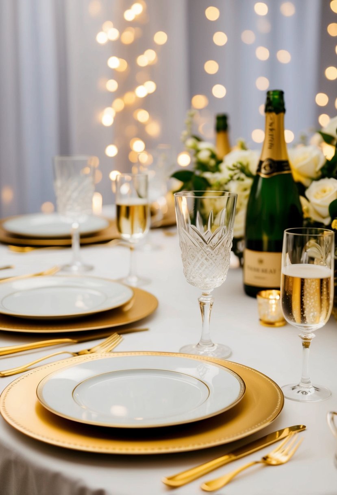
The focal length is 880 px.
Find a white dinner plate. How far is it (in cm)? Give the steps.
Location: (140, 391)
Endpoints: (36, 392), (244, 388)
Size in pixels = sqrt((244 - 36)**2 + (392 - 388)**2) = 208 px
Physical size ~ 22.9 cm
Distance from the camera = focal length * physical size / size in pixels = 880 * 22.9 / 208 = 96.9 cm
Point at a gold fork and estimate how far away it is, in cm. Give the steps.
Location: (267, 460)
Endpoints: (202, 489), (302, 439)
Size in pixels = sqrt((302 - 202)**2 + (489 - 439)**2) = 112 px
Physical size ~ 11.1 cm
Distance from the camera = focal length * physical size / size in pixels = 880 * 11.1 / 112 = 87.2 cm
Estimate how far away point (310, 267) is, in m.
1.040
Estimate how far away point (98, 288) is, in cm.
141.3
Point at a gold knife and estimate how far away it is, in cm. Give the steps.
Location: (229, 457)
Endpoints: (165, 484), (303, 424)
Size in pixels = sqrt((303 - 165)**2 + (484 - 424)**2) = 150 px
Physical size ~ 14.7 cm
Distance from the camera = focal length * physical size / size in pixels = 880 * 14.7 / 150 = 86.2 cm
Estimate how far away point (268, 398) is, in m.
0.976
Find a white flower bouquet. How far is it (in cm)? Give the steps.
Location: (246, 167)
Endpoints: (176, 171), (336, 182)
Size in pixels = sqrt((336 - 176)**2 + (182 - 171)**2) = 160 px
Physical size ~ 28.0 cm
Distance from the camera = focal length * physical size / size in pixels = 880 * 28.0 / 160 = 154.0 cm
